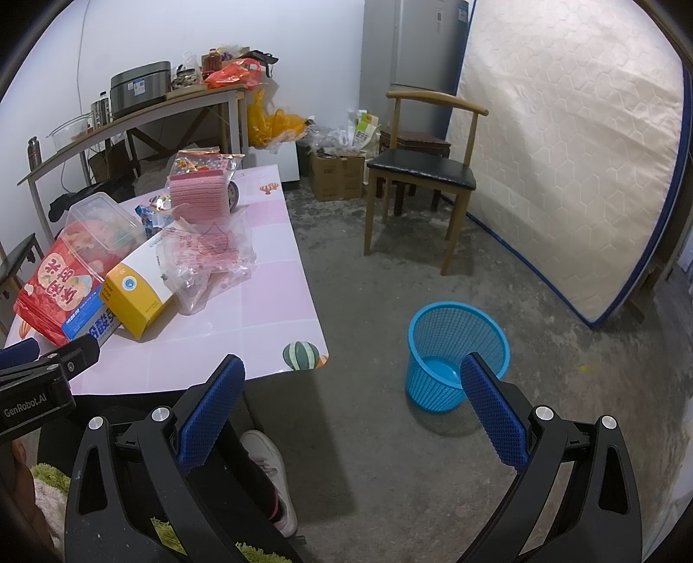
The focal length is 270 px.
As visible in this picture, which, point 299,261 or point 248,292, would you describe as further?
point 299,261

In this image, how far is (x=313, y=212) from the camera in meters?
1.426

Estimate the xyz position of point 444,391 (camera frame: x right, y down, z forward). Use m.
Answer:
(0.195, 0.228, 0.520)

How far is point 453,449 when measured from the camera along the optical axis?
0.554 metres

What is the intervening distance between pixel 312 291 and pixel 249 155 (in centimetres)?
115.5

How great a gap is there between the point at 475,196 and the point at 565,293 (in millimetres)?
786

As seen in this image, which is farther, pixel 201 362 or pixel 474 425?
pixel 474 425

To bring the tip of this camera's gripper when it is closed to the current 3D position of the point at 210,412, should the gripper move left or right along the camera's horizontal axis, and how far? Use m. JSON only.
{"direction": "left", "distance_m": 0.050}

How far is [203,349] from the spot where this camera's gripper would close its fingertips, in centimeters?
15.6

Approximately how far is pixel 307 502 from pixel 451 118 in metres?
2.063

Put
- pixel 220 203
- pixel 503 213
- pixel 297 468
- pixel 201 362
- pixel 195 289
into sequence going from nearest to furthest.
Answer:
pixel 201 362 < pixel 195 289 < pixel 220 203 < pixel 297 468 < pixel 503 213

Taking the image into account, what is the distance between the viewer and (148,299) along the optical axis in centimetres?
19.8

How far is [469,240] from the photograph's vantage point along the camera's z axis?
4.308ft

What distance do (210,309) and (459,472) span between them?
0.657 meters

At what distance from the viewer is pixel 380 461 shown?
0.537 meters

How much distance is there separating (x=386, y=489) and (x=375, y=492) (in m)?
0.028

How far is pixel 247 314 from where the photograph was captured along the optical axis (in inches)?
9.45

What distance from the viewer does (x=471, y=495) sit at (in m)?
0.454

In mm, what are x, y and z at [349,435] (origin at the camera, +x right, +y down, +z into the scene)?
(-12, 369, 585)

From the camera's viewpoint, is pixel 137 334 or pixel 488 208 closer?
pixel 137 334

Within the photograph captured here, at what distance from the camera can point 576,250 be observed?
0.877 meters

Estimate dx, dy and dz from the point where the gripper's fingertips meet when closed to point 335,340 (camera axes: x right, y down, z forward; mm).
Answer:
(-58, 130, 674)

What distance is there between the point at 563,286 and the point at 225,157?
1.375 meters

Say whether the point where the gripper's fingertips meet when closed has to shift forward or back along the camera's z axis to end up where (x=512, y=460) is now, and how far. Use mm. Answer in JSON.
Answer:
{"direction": "back", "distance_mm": 73}

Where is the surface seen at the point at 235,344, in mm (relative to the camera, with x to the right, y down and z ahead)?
(-103, 51, 213)

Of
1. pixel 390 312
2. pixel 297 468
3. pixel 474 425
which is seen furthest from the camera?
pixel 390 312

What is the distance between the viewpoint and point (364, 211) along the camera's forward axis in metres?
1.472
